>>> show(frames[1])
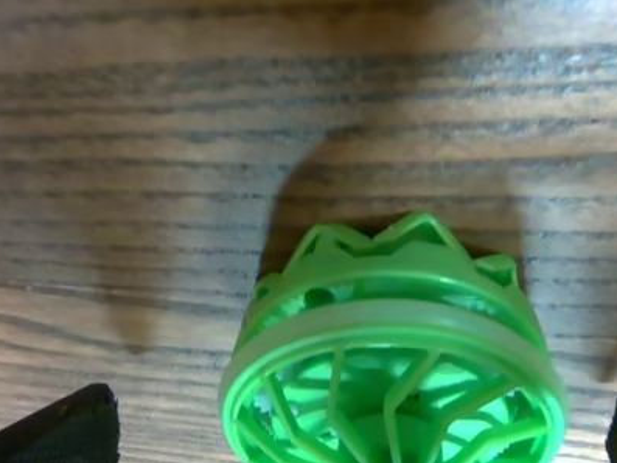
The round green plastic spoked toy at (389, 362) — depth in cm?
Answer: 6.6 centimetres.
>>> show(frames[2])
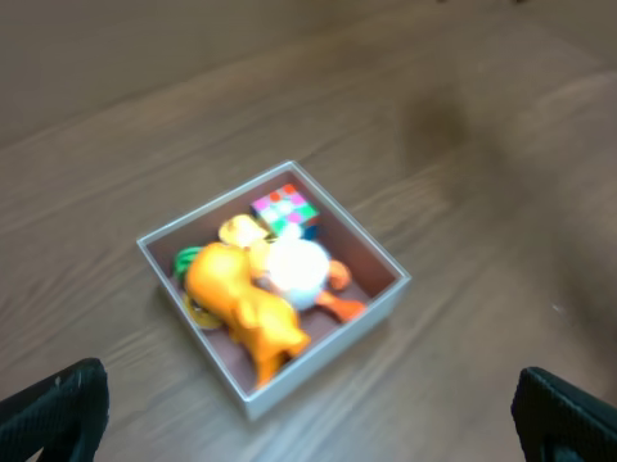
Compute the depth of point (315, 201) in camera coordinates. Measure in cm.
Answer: The camera is 48.1 centimetres from point (315, 201).
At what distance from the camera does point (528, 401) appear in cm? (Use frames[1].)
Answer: Roughly 6.6 centimetres.
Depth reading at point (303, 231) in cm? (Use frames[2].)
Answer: The camera is 48.8 centimetres from point (303, 231).
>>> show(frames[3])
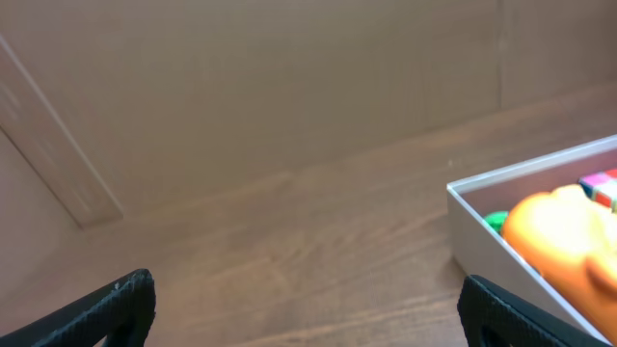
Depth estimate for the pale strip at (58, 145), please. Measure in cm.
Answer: Looks like 59.1 centimetres.
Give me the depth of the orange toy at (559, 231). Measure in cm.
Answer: It's about 22.4 centimetres away.
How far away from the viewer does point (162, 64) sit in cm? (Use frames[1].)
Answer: Roughly 7.1 centimetres from the viewpoint.
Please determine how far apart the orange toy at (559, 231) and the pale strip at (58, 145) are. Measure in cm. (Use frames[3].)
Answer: Approximately 76.1 centimetres.
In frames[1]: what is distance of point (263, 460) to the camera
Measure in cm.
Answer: It's 8.1 centimetres away.
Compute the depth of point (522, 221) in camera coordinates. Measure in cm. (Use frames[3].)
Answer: The camera is 24.3 centimetres from point (522, 221).
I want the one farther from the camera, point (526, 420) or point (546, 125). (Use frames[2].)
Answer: Point (546, 125) is more distant.
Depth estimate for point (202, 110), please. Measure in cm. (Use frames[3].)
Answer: Looks like 57.4 centimetres.
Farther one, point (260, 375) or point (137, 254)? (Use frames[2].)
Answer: Point (137, 254) is the farther one.
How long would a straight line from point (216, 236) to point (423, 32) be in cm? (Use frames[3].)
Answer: I get 49.2 centimetres.
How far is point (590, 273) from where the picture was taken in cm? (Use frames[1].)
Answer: About 8.0 centimetres.
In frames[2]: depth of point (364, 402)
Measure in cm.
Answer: Roughly 42.3 centimetres from the viewpoint.
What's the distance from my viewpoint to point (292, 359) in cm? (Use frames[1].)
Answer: 6.5 centimetres from the camera.
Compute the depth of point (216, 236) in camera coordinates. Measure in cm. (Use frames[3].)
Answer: About 50.6 centimetres.
